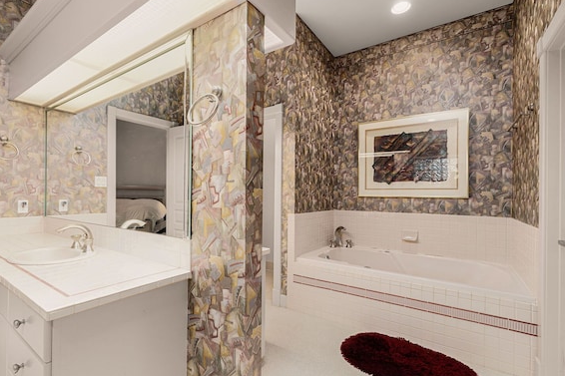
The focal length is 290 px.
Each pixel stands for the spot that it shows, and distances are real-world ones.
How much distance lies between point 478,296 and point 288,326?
1460 mm

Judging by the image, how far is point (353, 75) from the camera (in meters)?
3.59

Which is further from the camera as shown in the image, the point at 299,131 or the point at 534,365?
the point at 299,131

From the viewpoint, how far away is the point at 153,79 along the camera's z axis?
1.60m

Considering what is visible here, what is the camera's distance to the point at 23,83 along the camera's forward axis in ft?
6.68

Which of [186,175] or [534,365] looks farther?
[534,365]

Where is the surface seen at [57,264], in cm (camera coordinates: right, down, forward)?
(-112, 38, 139)

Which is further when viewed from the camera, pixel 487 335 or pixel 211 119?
pixel 487 335

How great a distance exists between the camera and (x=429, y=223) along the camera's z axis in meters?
3.11

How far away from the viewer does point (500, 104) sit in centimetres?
282

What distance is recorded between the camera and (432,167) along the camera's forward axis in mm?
3107

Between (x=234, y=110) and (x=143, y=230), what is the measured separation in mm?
902

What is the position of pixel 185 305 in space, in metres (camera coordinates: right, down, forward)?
(-0.47, 0.57, 1.37)

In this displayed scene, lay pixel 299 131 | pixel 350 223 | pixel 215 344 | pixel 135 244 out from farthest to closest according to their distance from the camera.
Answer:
pixel 350 223 → pixel 299 131 → pixel 135 244 → pixel 215 344

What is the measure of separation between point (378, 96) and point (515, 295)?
233 cm

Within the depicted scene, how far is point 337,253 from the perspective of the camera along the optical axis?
3.31m

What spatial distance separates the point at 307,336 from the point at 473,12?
3346 millimetres

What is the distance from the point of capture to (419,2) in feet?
8.91

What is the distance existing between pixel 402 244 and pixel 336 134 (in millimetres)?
1515

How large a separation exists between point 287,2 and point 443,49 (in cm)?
237

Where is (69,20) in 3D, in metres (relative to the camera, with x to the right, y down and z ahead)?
(-1.20, -0.94, 1.59)

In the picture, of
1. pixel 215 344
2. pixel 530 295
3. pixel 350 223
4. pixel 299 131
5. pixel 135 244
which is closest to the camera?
pixel 215 344

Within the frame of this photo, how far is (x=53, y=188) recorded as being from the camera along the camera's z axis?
93.8 inches
